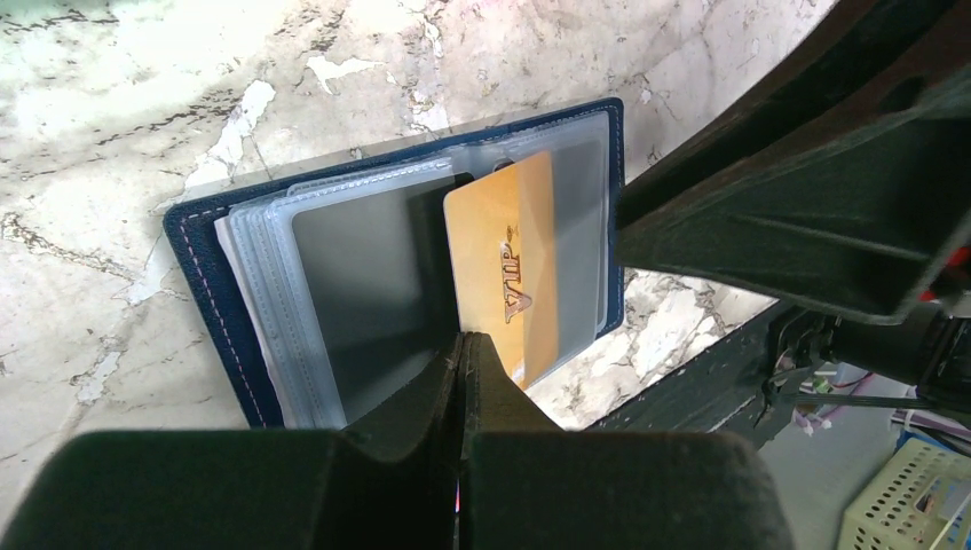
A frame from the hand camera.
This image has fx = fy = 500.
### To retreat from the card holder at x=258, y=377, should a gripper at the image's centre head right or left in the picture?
Right

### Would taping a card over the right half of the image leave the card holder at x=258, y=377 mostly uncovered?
Yes

